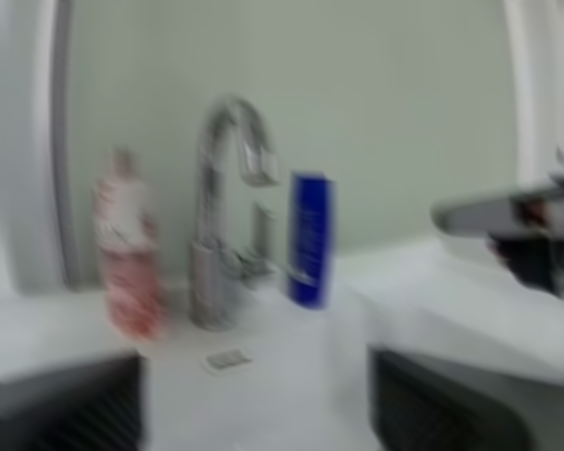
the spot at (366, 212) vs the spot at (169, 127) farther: spot at (366, 212)
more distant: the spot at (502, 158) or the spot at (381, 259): spot at (502, 158)
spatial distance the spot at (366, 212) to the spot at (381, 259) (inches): 8
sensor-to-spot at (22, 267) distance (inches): 12
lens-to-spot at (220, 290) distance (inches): 13
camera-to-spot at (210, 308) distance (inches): 13
